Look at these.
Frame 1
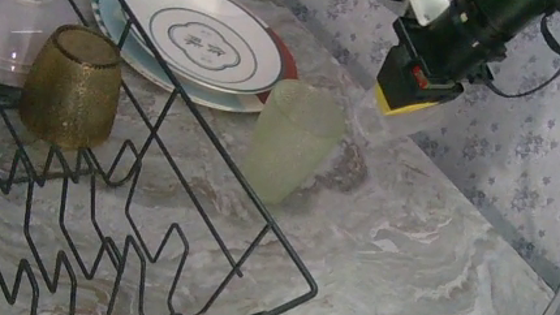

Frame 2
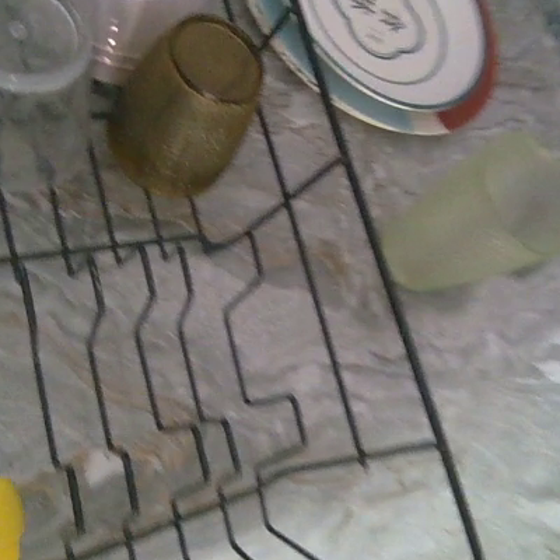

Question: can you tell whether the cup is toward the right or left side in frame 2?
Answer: Left.

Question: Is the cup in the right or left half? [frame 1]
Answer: Left.

